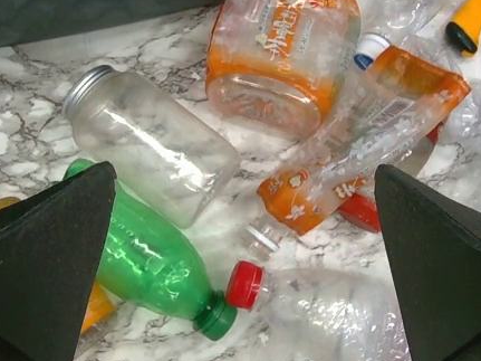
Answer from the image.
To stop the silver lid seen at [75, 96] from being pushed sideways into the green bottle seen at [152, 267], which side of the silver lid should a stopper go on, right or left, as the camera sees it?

Right.

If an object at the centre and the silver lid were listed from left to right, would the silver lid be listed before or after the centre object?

Before.

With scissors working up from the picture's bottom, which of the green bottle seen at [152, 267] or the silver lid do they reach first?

The green bottle.

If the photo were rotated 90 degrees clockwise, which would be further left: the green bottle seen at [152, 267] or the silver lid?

The green bottle.

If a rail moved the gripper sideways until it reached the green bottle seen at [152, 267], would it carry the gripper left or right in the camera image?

Left.

